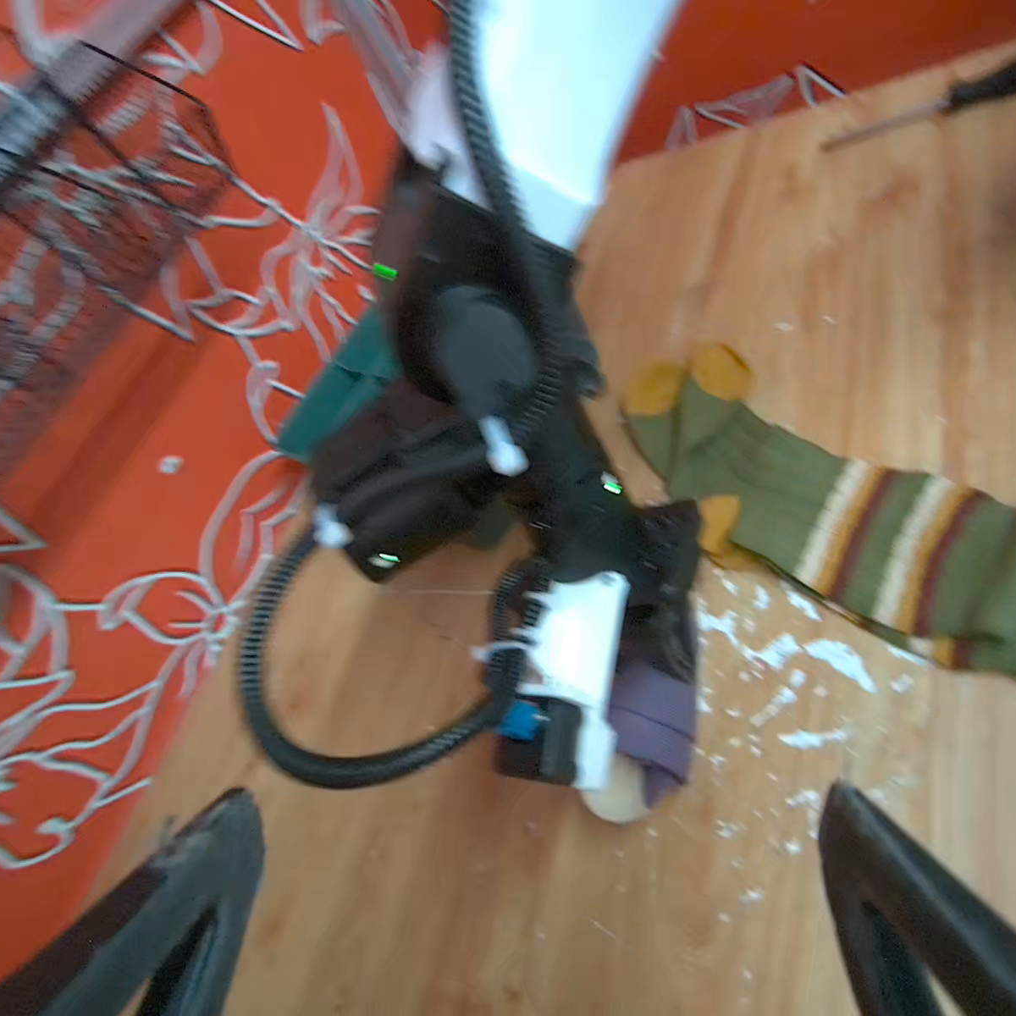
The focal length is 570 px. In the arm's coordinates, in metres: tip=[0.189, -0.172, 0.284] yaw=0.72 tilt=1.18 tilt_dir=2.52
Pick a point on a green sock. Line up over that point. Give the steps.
Green sock: at (952, 573)
Spot straight below the gripper: (797, 905)
Error right in the image ≈ 0.122 m
Error up in the image ≈ 0.136 m
Image right, in the arm's axes = (cos(yaw), sin(yaw)) = (cos(0.72), sin(0.72)) = (0.752, 0.659)
Image up, in the arm's axes = (-sin(yaw), cos(yaw)) = (-0.659, 0.752)
Move = error right × image right + error up × image up = 0.122 × (0.752, 0.659) + 0.136 × (-0.659, 0.752) = (0.002, 0.183) m
Target = tip + move = (0.189, -0.172) + (0.002, 0.183) = (0.191, 0.011) m
Distance to move = √(0.002² + 0.183²) = 0.183 m
Lined up to begin with (within 0.02 m)? 0.183 ≥ 0.02, so no
